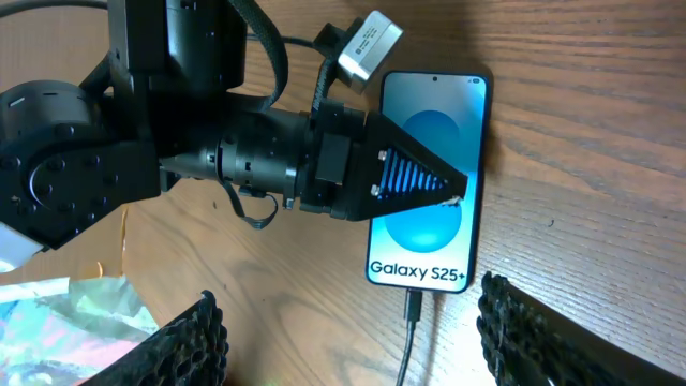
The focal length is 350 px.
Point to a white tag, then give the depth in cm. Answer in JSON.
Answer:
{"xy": [370, 43], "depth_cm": 21.0}

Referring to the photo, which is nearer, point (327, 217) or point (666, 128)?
point (666, 128)

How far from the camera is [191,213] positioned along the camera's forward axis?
0.582 meters

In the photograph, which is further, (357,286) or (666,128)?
(357,286)

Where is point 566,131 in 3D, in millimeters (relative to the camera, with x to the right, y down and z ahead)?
(140, -37, 214)

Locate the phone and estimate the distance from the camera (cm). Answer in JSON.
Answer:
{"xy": [419, 242], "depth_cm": 25.5}

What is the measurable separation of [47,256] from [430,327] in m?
0.846

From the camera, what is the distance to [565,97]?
0.214m

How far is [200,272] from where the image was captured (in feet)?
1.827

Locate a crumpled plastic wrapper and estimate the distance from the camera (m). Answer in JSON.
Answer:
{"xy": [54, 311], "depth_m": 0.783}

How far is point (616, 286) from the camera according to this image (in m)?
0.195

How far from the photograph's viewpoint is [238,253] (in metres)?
0.477

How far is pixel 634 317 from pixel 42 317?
1035 mm

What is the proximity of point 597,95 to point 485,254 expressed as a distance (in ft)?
0.396

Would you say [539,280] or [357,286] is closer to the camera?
[539,280]

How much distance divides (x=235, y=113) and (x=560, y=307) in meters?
0.233

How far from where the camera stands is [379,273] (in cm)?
26.7

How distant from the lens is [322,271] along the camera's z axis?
36.3 centimetres

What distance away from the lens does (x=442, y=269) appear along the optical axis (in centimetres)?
25.3

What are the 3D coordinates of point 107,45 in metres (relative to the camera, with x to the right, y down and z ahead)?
(-0.491, -0.309, 0.729)
